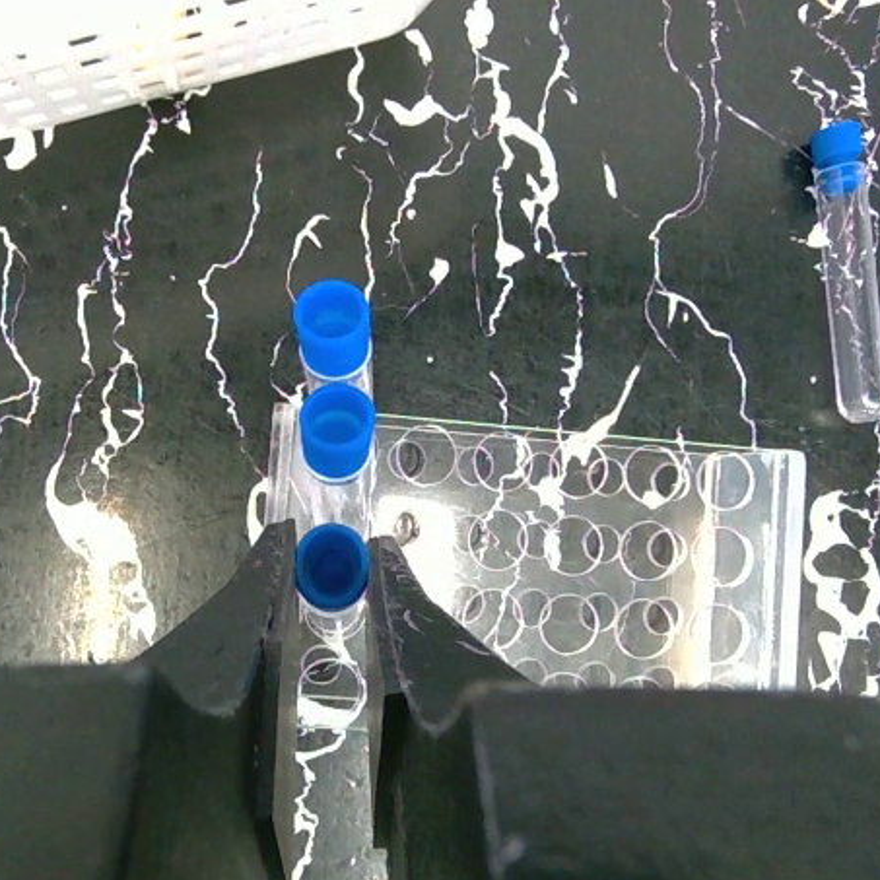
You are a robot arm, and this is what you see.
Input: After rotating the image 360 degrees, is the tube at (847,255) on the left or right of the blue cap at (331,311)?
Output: right
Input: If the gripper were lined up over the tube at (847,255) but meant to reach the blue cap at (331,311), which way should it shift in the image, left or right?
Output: left
